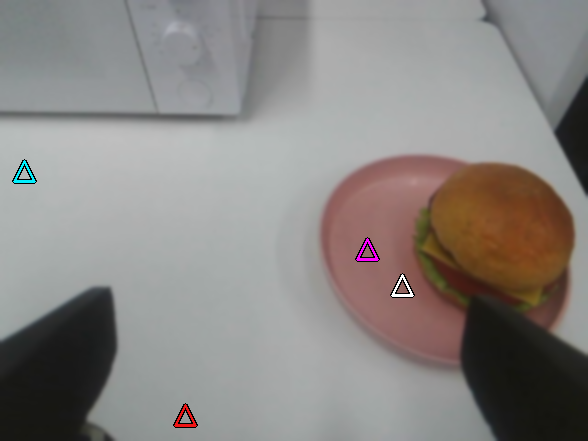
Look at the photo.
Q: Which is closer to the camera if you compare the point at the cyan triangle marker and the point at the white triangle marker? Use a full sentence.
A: Looking at the point at the cyan triangle marker and the point at the white triangle marker, what sits nearer the lens is the point at the white triangle marker.
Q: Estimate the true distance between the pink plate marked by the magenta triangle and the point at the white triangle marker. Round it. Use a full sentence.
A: The pink plate marked by the magenta triangle and the point at the white triangle marker are 4 cm apart.
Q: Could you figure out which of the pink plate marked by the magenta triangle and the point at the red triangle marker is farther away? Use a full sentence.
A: Looking at the pink plate marked by the magenta triangle and the point at the red triangle marker, the one further back is the pink plate marked by the magenta triangle.
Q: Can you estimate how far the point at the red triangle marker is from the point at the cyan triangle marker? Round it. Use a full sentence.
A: Taking depth into account, the point at the cyan triangle marker and the point at the red triangle marker are 25 cm apart.
